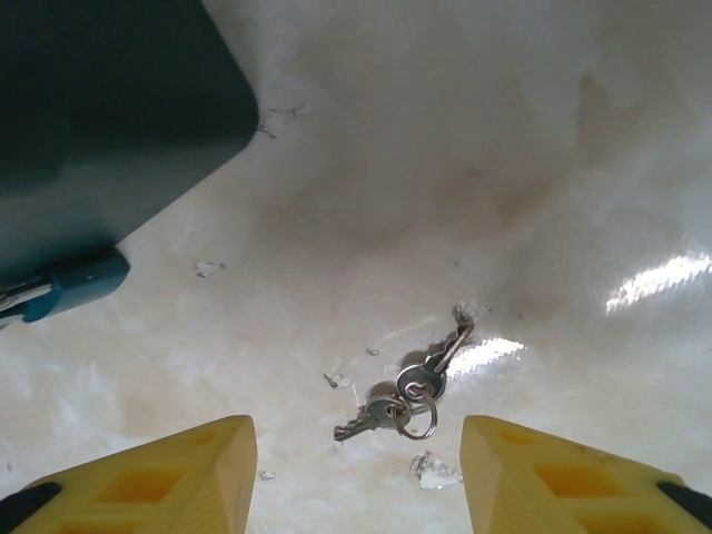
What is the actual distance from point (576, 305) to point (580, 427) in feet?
0.12

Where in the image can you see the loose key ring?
(411,404)

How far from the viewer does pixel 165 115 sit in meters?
0.08

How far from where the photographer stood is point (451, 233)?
0.362 feet

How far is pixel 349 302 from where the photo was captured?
0.413 feet

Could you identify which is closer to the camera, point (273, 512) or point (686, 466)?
point (686, 466)

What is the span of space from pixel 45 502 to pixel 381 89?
10.0 cm

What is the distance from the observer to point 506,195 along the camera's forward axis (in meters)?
0.10

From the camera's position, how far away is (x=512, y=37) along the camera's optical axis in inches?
3.64

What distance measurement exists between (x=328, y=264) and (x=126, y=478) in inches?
2.79

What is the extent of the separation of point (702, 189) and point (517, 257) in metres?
0.04

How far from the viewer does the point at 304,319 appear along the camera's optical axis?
0.13m

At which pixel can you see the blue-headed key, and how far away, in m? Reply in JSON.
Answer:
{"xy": [72, 284], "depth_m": 0.129}

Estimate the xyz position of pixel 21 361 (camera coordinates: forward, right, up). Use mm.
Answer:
(185, -143, -38)

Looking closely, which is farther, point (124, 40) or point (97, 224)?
point (97, 224)

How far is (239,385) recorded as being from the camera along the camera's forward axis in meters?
0.15

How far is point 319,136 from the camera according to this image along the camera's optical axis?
0.370ft

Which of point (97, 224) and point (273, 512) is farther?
point (273, 512)

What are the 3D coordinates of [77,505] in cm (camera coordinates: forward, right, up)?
(6.0, -3.8, -3.2)
